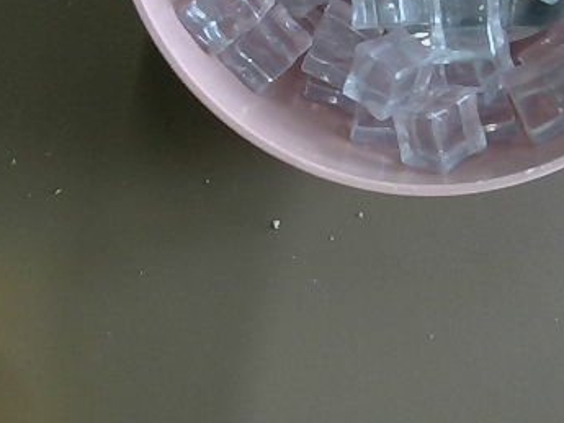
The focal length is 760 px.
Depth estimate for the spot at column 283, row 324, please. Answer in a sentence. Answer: The range from the camera to the spot at column 283, row 324 is 34 centimeters.
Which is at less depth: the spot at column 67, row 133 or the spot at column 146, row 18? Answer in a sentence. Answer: Of the spot at column 67, row 133 and the spot at column 146, row 18, the lower depth value goes to the spot at column 146, row 18.
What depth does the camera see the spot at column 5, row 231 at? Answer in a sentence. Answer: Measured from the camera, the spot at column 5, row 231 is 35 centimeters away.
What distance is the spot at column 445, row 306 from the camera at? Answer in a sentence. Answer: The range from the camera to the spot at column 445, row 306 is 34 centimeters.
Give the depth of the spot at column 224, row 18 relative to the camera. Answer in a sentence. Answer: From the viewpoint of this photo, the spot at column 224, row 18 is 26 centimeters away.
